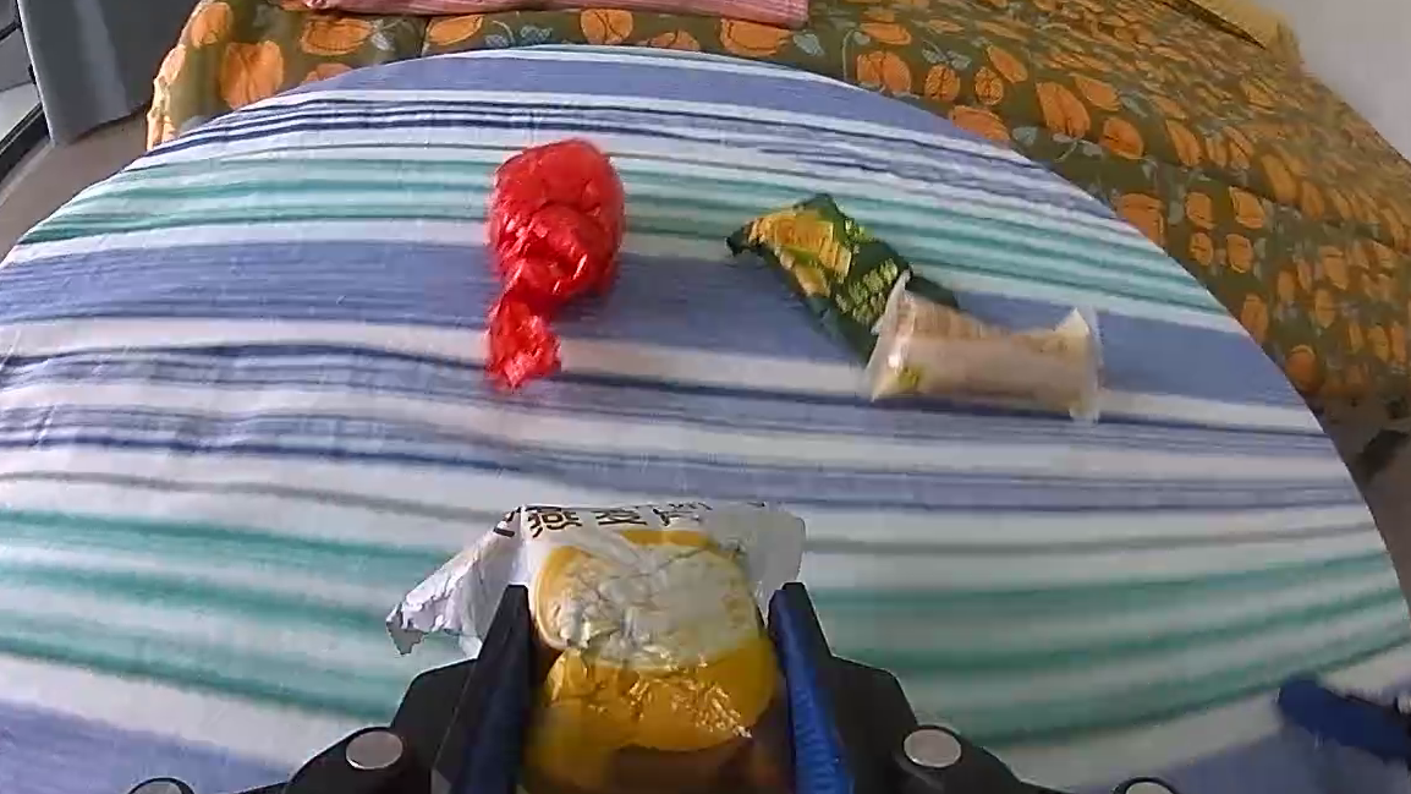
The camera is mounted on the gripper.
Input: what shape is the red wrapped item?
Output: It has a rounded, bulging top that narrows into a twisted tail.
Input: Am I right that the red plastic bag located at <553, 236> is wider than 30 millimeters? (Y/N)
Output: Y
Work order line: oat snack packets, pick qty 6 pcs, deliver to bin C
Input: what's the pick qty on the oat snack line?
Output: 6 pcs
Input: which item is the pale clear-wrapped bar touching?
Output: It's resting against the lower right end of the green and yellow wrapper.
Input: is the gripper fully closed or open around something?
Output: It's partly open, with its jaws on either side of a white and yellow packet.
